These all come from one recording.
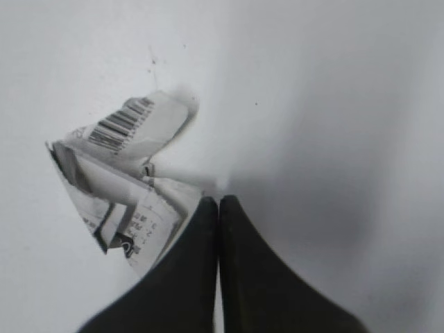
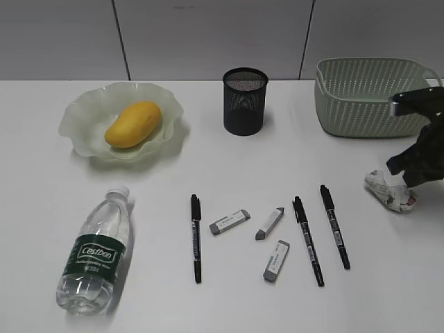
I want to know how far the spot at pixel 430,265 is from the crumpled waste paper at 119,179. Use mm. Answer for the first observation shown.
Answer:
Approximately 154 millimetres.
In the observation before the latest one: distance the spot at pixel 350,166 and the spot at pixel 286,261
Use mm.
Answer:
Around 55 millimetres, point to point.
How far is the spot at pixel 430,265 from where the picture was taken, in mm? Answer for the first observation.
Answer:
168 millimetres or so.
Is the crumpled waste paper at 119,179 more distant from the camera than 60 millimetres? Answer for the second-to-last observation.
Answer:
Yes
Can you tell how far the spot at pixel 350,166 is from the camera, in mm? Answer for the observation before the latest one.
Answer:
Somewhere near 158 millimetres.
